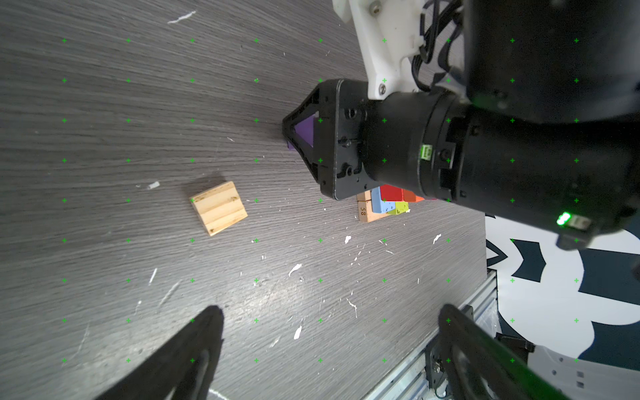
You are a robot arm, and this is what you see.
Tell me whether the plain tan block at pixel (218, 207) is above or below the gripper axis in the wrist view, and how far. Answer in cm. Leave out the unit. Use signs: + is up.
0.3
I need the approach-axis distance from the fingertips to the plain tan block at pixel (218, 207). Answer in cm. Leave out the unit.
8.3
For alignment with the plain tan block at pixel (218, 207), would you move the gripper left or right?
left
